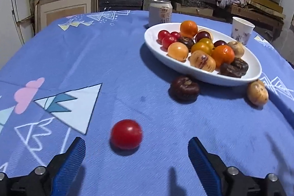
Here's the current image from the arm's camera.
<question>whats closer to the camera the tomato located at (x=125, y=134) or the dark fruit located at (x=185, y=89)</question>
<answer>The tomato.</answer>
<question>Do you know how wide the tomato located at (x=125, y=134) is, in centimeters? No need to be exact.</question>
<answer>~3 centimeters.</answer>
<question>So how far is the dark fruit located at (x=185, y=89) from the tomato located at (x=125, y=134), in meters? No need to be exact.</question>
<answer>~0.11 meters.</answer>
